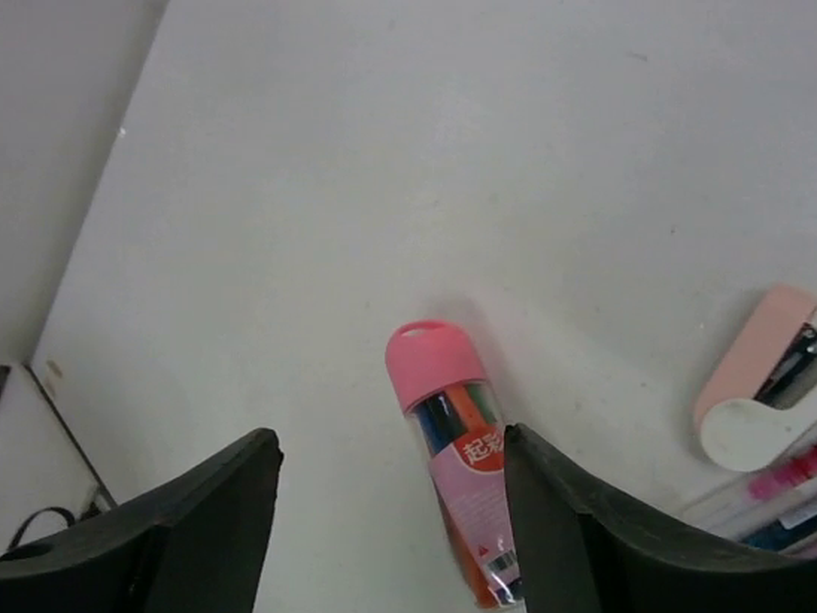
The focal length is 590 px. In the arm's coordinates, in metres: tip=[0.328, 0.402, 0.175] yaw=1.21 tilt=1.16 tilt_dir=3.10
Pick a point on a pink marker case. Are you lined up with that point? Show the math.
Pink marker case: pixel (456, 485)
Going straight down, the gripper lands at: (583, 449)
Gap right in the image ~ -0.039 m
Gap up in the image ~ -0.015 m
Image right, in the arm's axes = (cos(yaw), sin(yaw)) = (cos(1.21), sin(1.21)) = (0.353, 0.936)
Image up, in the arm's axes = (-sin(yaw), cos(yaw)) = (-0.936, 0.353)
Move = gap right * image right + gap up * image up = -0.039 * (0.353, 0.936) + (-0.015) * (-0.936, 0.353) = (0.000, -0.042) m
New position = tip + move = (0.328, 0.402) + (0.000, -0.042) = (0.328, 0.360) m
Length of the move = sqrt(0.000**2 + (-0.042)**2) = 0.042 m
Lined up (within 0.02 m)? 0.042 >= 0.02, so no
